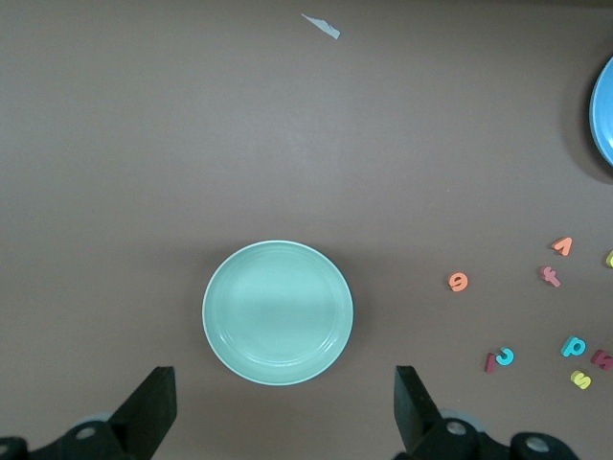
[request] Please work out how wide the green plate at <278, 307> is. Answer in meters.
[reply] 0.198 m or so.
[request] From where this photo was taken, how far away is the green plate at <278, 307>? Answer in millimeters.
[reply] It's roughly 511 mm from the lens.
